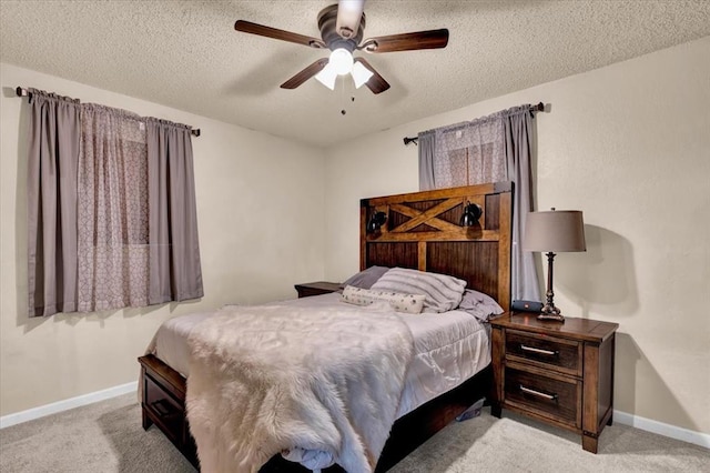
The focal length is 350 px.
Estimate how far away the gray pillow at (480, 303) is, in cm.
273.0
